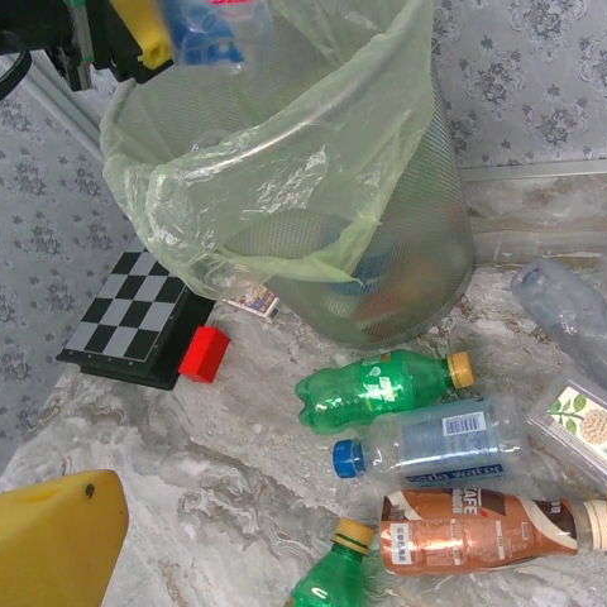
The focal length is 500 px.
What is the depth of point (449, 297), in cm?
49.2
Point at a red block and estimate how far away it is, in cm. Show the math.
Pixel: (210, 342)
Opposite edges: (193, 380), (216, 328)
Span in the image = sqrt((216 - 193)**2 + (380 - 328)**2) = 57 px
True span ~ 6.5 cm
Depth = focal length * true span / span in the image = 500 * 6.5 / 57 = 57.0 cm
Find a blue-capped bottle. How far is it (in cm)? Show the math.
Pixel: (465, 441)
Opposite edges: (334, 464), (524, 432)
Span in the image = sqrt((524 - 334)**2 + (464 - 432)**2) = 193 px
True span ~ 15.8 cm
Depth = focal length * true span / span in the image = 500 * 15.8 / 193 = 40.9 cm
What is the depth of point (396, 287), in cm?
42.6
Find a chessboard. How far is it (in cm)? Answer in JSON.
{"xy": [134, 334], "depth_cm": 61.0}
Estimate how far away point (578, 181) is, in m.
0.537
